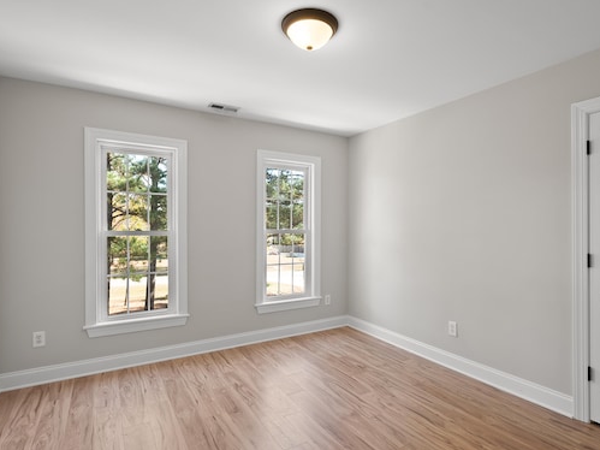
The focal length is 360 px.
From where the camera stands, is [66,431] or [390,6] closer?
[390,6]

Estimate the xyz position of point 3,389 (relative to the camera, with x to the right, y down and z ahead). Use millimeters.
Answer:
(-2471, 1370, 3015)

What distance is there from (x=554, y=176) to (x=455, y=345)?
178 centimetres

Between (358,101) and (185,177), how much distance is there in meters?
1.96

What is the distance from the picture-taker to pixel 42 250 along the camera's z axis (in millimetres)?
3187

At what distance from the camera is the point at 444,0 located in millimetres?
1980

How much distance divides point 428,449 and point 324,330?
2.56 metres

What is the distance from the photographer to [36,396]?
292cm

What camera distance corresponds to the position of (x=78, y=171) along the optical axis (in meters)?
3.33

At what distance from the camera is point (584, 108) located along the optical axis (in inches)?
98.7

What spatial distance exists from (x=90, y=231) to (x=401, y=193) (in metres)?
3.24

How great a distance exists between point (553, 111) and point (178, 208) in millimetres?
3487

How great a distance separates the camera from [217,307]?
3994mm

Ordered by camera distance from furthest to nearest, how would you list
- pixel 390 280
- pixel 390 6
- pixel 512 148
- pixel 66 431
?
pixel 390 280 → pixel 512 148 → pixel 66 431 → pixel 390 6

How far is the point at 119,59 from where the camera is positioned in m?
2.76

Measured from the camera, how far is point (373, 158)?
14.9 ft

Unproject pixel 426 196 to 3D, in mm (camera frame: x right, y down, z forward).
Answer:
(1362, -302, 3786)

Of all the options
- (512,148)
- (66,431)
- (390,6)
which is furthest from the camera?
(512,148)

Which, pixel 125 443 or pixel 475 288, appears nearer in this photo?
pixel 125 443

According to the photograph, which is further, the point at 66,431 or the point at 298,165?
the point at 298,165

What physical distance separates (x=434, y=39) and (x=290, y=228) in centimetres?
278

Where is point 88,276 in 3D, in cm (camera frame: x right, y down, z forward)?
(-195, 48, 334)

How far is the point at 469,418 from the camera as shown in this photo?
2520mm
